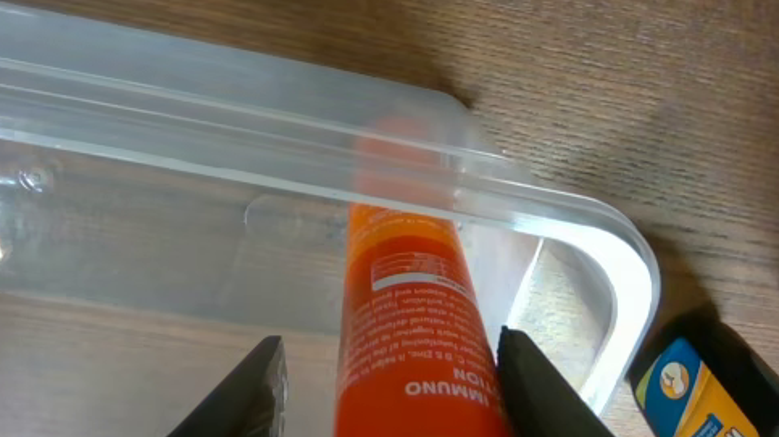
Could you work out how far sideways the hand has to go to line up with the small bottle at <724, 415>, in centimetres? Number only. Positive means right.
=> 12.3
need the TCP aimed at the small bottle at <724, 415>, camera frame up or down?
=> down
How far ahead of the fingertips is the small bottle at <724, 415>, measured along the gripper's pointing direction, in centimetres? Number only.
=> 5.8
